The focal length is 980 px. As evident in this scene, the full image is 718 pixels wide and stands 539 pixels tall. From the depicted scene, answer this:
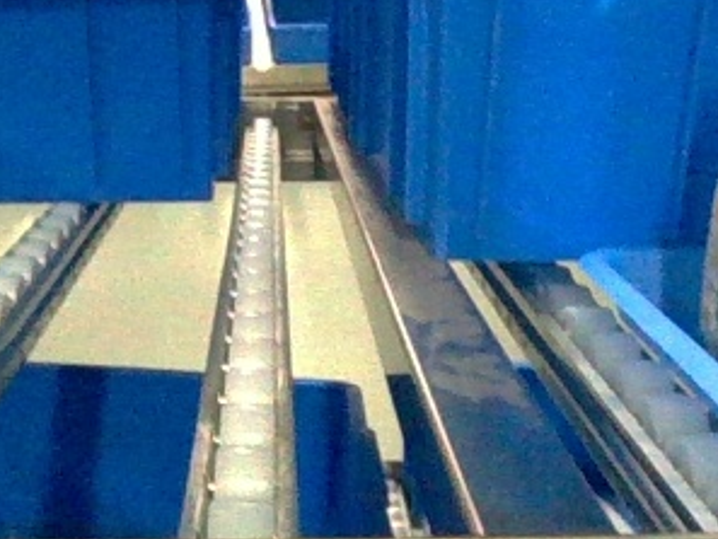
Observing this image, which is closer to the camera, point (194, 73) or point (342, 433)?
point (194, 73)

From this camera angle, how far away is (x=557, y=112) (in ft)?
1.610

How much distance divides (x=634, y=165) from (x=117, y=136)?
0.395 meters

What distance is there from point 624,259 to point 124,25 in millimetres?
403

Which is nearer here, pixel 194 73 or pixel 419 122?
pixel 419 122

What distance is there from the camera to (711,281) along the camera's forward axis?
0.451 m

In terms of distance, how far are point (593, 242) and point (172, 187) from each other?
1.157ft

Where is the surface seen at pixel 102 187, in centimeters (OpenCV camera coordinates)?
(-19.8, -6.4, 73.8)

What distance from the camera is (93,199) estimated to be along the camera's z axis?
74.0 centimetres

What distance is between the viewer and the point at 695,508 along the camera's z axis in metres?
0.344

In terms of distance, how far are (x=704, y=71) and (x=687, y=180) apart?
0.182 ft

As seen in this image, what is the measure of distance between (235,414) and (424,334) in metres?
0.086

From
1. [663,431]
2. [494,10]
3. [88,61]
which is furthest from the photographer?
[88,61]

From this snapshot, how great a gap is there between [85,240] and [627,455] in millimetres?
434

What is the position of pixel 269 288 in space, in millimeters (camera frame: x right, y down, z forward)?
(-50, 10, 537)

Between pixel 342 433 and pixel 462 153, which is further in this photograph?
pixel 342 433

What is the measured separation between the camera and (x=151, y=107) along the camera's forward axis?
723 mm

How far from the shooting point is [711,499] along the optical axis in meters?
0.343

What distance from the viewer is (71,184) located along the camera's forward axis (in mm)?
734

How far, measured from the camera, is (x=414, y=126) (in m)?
0.510

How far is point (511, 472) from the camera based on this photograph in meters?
0.309

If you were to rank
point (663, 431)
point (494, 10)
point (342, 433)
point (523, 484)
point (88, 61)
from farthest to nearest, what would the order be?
1. point (342, 433)
2. point (88, 61)
3. point (494, 10)
4. point (663, 431)
5. point (523, 484)

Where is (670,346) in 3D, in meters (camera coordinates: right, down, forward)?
(0.119, 0.029, 0.385)
